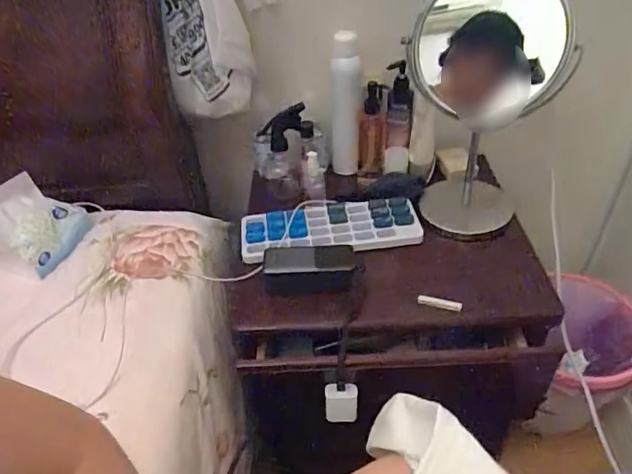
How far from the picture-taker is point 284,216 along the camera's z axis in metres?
0.794

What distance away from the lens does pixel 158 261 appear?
2.473ft

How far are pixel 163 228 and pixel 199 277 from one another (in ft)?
0.403

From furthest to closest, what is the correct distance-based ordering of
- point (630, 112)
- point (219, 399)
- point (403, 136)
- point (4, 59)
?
point (630, 112) > point (403, 136) > point (4, 59) > point (219, 399)

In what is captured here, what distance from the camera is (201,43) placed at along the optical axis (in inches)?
28.94

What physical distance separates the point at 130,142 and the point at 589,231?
1.150m

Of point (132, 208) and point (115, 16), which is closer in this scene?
point (115, 16)

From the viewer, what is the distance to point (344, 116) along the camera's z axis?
945 mm

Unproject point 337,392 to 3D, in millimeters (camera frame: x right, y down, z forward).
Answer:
(30, 214, 678)

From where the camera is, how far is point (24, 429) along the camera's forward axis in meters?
0.284

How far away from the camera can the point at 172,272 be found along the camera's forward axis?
0.741m

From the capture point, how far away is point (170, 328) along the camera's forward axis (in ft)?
2.184

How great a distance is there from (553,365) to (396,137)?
1.562 feet

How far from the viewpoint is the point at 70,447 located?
30.7 cm

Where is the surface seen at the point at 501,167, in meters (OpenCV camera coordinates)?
(0.478, -0.179, 1.319)

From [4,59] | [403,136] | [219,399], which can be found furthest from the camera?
[403,136]

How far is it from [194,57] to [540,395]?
0.709m

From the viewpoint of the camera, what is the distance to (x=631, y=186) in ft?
4.038

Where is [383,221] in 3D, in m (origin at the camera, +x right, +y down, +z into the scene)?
(0.108, -0.024, 0.805)

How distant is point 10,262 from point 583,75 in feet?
3.753

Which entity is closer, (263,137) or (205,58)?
(205,58)

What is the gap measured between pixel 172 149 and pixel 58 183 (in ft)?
0.712

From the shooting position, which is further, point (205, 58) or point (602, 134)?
point (602, 134)
